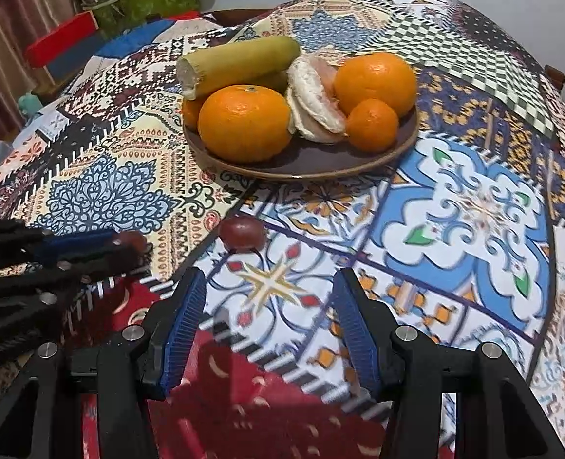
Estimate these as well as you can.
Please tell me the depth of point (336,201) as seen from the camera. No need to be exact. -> 184 mm
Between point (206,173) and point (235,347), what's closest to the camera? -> Point (235,347)
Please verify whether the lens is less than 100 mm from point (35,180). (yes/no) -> No
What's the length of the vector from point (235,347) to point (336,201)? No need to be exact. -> 104 mm
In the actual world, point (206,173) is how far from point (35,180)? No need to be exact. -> 175 mm
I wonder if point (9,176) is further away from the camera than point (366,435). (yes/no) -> Yes
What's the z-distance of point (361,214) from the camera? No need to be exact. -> 176 mm
